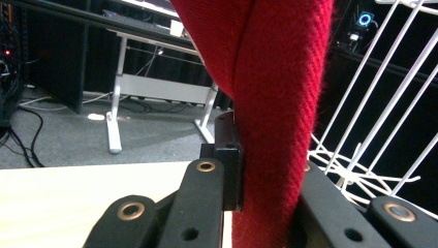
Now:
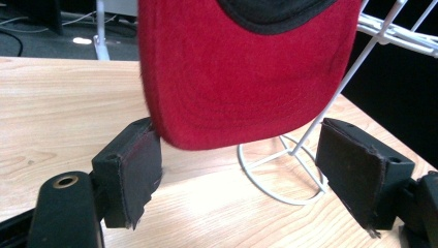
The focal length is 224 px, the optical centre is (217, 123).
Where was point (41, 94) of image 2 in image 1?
[77, 203]
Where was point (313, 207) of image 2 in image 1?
out of view
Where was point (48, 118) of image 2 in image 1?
[81, 228]
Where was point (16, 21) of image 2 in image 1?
[41, 100]
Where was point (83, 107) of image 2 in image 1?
hidden
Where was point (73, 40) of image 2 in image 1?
[88, 116]
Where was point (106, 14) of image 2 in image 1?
[121, 95]
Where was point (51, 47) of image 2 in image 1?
[67, 123]
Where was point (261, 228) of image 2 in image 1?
out of view
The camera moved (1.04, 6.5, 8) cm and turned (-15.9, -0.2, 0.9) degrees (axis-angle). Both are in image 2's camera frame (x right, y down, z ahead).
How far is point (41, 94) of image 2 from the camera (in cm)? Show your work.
Match in image 1: (77, 203)
Lens distortion: small
With the camera's turn undone = (77, 203) rotated by (15.9, 0.2, -0.9) degrees = (87, 140)
Parallax in x = 87 - 41 = 46 px
Pixels from centre = 87 - 217 = -130 px
Depth = (focal length × move right - pixels from centre × move ahead) / parallax = (224 × 1.04 - (-130) × 8) / 46 = (232.96 - (-1040)) / 46 = 1272.96 / 46 = 27.7 cm
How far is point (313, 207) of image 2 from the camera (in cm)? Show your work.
Match in image 1: out of view, so can't triangulate
Depth ≈ 28.5 cm
